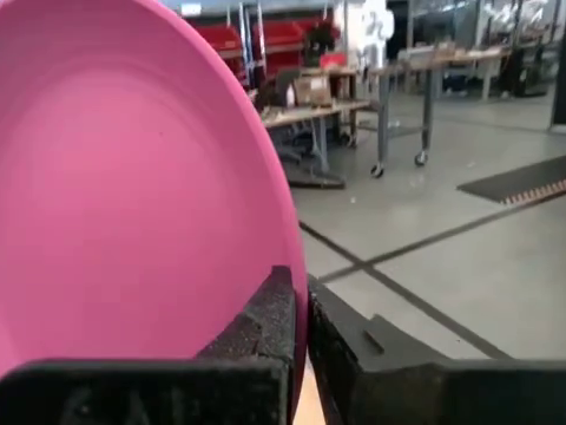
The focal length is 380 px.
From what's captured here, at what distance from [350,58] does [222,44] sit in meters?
1.29

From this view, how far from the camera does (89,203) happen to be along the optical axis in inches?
5.71

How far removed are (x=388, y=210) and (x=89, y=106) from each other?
285.7 cm

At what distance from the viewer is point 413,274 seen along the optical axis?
7.044 ft

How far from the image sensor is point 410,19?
506.2 centimetres

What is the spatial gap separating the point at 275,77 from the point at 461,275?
2353 millimetres

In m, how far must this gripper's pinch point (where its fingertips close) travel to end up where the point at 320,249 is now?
2.36

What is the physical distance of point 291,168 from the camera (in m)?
3.85

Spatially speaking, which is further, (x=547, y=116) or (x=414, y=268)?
(x=547, y=116)

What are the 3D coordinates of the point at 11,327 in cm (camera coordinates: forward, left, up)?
(15.6, 11.8, -5.0)

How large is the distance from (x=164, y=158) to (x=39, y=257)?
0.242 ft

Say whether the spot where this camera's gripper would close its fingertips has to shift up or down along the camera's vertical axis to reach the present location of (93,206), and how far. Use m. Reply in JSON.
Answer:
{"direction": "up", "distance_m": 0.022}

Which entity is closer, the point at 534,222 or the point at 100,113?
the point at 100,113

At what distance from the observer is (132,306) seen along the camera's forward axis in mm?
144

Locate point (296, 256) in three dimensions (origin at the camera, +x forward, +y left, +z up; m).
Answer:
(0.097, -0.003, -0.011)

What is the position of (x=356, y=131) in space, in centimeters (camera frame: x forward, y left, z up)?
(420.1, -78.4, 87.1)

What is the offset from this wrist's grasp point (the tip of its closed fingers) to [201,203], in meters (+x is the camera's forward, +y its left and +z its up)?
(0.022, 0.031, 0.022)

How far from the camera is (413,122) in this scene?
3860mm

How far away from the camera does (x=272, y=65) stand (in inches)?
162.12

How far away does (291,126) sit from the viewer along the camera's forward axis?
3.86 m

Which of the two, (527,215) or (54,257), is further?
(527,215)

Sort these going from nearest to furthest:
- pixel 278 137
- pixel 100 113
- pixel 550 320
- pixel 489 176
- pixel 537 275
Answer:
1. pixel 100 113
2. pixel 550 320
3. pixel 537 275
4. pixel 489 176
5. pixel 278 137

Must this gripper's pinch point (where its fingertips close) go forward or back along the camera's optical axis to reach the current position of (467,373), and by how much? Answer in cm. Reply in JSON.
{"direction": "back", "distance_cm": 7.3}

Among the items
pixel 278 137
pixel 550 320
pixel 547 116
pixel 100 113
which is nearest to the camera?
pixel 100 113

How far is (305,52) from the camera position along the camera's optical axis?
4055 mm

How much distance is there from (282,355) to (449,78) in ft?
22.53

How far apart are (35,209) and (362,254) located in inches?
90.36
